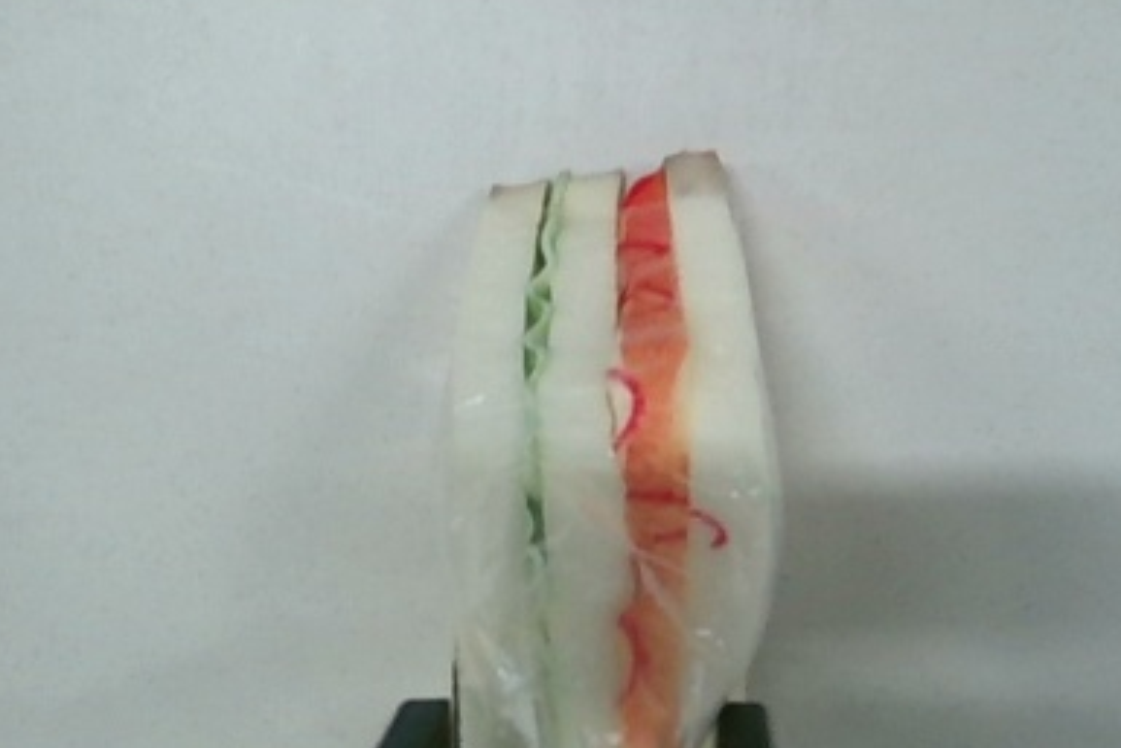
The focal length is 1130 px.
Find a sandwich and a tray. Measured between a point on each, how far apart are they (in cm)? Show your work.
Sandwich: pixel (621, 499), depth ≈ 16.1 cm
Tray: pixel (85, 263), depth ≈ 22.4 cm
Offset across the image ≈ 11.7 cm
Depth offset = 22.4 − 16.1 = 6.3 cm
Distance = √(offset across the image² + depth offset²) = √(11.7² + 6.3²) = 13.3 cm
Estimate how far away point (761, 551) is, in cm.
16.2
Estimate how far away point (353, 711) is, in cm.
23.2
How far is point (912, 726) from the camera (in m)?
0.234
